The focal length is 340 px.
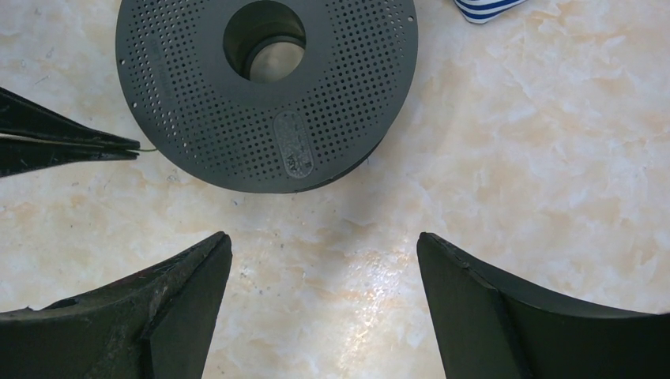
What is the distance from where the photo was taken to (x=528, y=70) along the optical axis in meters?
0.281

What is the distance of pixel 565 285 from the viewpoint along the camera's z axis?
27.8 centimetres

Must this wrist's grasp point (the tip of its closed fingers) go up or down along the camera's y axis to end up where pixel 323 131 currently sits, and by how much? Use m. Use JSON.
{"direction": "up", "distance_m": 0.059}

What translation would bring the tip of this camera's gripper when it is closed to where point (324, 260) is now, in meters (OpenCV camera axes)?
(-0.005, 0.037, 0.136)

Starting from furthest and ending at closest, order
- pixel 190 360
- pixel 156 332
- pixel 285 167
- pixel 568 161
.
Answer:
pixel 568 161 > pixel 285 167 > pixel 190 360 > pixel 156 332

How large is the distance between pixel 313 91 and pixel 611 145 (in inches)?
9.85

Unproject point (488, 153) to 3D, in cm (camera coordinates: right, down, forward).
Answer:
(12.7, -3.2, 28.1)

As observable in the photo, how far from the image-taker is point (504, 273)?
96 mm

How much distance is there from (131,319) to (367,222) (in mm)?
222

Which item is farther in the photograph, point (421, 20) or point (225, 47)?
point (421, 20)

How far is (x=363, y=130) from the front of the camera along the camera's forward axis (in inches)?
8.60

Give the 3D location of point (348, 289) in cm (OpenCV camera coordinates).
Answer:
(1.1, 8.1, 28.4)

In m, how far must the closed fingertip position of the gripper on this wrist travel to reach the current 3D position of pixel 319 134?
0.093

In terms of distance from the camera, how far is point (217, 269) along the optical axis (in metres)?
0.131

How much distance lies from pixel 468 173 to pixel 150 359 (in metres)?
0.259

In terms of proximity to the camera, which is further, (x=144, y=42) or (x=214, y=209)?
(x=214, y=209)

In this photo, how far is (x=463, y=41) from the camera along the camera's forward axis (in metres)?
0.283

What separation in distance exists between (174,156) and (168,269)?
0.474ft

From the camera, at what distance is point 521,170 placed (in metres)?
0.280

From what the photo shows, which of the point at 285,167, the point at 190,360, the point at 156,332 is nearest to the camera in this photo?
the point at 156,332

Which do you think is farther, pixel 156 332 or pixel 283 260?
pixel 283 260

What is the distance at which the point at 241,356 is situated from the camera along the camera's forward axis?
0.287m

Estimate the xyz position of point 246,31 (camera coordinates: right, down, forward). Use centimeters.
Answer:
(-6.5, -11.8, 25.0)

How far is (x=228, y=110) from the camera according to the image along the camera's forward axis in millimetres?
221

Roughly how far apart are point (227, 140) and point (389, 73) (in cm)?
11.2

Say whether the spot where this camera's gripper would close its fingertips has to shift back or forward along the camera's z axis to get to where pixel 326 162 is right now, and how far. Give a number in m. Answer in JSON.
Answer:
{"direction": "forward", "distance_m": 0.070}

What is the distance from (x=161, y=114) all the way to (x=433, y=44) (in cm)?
21.8
